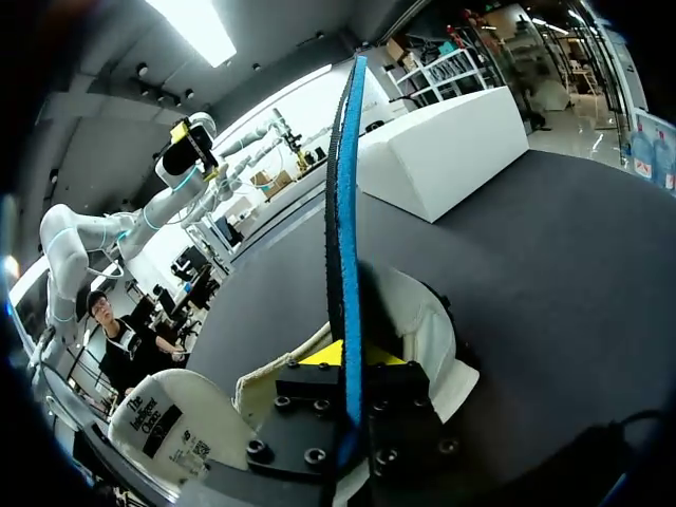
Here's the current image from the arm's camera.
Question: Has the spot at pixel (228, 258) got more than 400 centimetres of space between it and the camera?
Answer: No.

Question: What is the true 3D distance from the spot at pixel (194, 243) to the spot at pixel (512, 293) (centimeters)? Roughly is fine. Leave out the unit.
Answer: 215

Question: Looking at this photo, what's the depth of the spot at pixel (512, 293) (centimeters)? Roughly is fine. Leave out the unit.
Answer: 16

